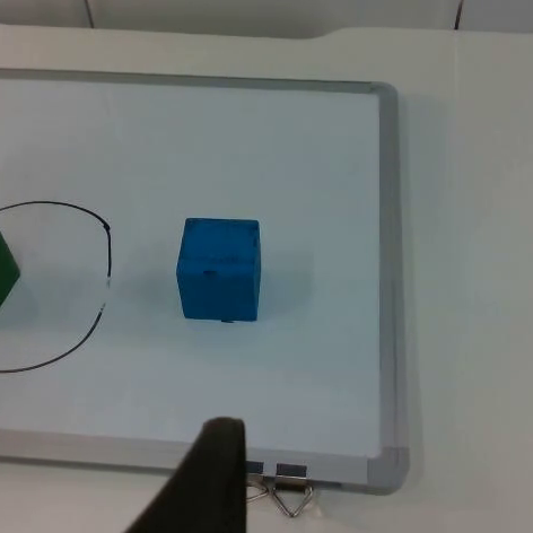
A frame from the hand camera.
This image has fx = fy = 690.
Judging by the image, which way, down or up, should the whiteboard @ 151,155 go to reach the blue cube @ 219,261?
Down.
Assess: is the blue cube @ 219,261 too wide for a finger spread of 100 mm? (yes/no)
No.
